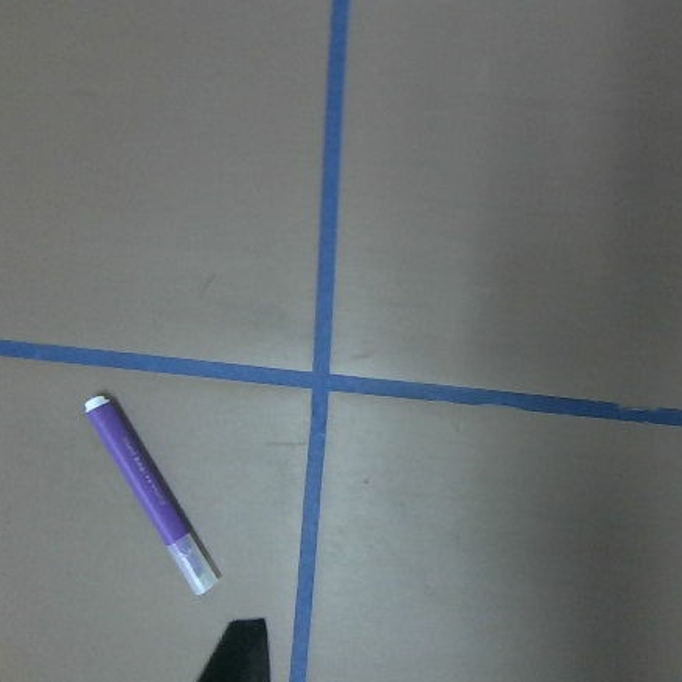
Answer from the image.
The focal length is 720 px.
Distance from the claw tips to the pen at (x=118, y=435) is estimated at 0.333 metres.
